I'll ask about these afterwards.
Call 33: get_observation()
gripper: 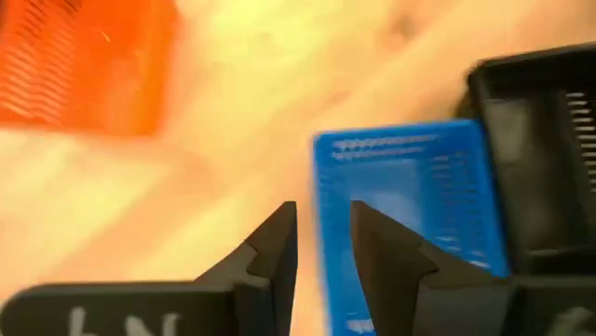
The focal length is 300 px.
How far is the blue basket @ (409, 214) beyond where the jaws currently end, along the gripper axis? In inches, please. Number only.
4.7
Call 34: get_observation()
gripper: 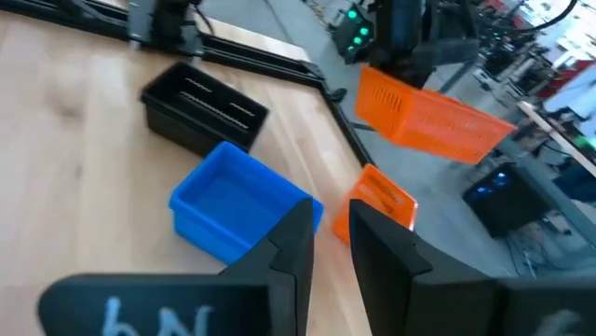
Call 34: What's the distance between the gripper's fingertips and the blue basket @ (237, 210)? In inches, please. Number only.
11.9
